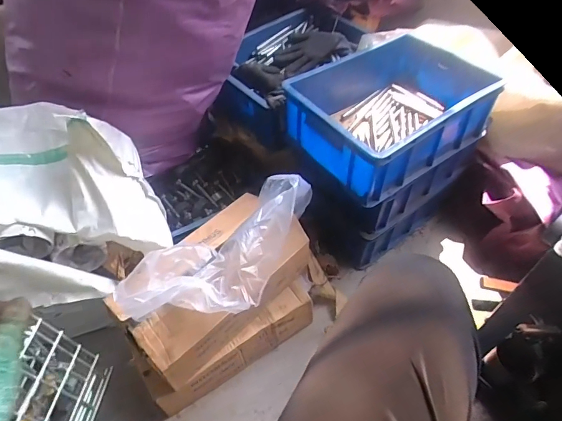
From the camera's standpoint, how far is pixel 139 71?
78.0 cm

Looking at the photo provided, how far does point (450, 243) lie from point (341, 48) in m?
0.60

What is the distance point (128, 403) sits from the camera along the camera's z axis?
2.743ft

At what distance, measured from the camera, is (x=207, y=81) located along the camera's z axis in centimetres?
84.7

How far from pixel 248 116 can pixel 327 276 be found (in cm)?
44.1

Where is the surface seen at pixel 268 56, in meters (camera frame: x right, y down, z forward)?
(-0.034, -0.413, 1.089)

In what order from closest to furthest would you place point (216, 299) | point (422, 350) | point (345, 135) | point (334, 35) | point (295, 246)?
point (422, 350)
point (216, 299)
point (345, 135)
point (295, 246)
point (334, 35)

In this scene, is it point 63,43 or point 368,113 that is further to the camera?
point 368,113

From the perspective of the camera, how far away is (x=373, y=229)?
94.2cm

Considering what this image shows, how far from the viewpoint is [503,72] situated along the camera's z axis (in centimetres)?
98.0

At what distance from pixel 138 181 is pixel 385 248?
646mm

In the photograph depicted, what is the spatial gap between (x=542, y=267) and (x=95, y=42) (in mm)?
828

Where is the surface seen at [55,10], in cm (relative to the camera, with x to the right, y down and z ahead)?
(-40.0, -35.3, 71.6)

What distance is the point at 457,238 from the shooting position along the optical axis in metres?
1.12

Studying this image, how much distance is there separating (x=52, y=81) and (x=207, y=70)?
0.30 meters

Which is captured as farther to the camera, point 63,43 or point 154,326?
point 63,43

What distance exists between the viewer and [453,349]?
1.459 feet

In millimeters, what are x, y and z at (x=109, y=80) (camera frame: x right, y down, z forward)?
(-330, -252, 781)

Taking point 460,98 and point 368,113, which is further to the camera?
point 368,113

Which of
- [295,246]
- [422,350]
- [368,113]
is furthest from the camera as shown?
[368,113]

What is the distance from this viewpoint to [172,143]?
0.97m

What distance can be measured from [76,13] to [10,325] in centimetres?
56.6

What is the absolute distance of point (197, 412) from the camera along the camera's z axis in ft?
2.74
